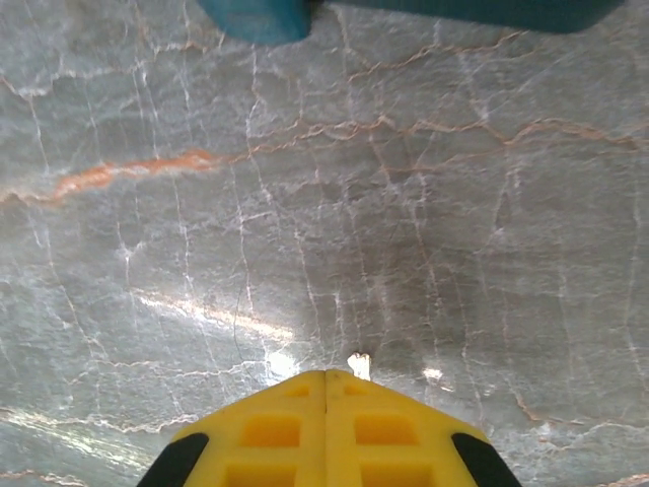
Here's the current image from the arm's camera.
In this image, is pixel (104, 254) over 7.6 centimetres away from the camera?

yes

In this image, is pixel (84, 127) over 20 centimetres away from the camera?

no

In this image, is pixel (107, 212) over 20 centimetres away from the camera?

no

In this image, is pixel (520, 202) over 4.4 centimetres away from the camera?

yes

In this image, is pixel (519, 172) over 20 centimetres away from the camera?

no

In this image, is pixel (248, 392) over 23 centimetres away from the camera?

no

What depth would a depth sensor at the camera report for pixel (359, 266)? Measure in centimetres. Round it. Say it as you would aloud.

eleven centimetres

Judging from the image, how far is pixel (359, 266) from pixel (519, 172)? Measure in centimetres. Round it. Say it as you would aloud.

five centimetres

